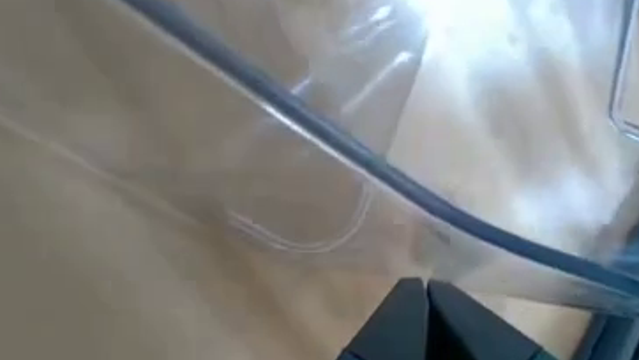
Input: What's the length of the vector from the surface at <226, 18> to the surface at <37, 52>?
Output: 49 mm
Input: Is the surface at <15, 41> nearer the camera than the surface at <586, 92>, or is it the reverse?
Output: the surface at <15, 41>
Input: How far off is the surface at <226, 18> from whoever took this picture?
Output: 160 mm
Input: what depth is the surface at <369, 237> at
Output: 179 mm
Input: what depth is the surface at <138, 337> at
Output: 136 mm
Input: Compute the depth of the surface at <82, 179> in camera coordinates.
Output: 134 mm
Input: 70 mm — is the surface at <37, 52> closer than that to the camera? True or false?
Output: false
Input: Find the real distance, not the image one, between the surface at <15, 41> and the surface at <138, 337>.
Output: 71 mm
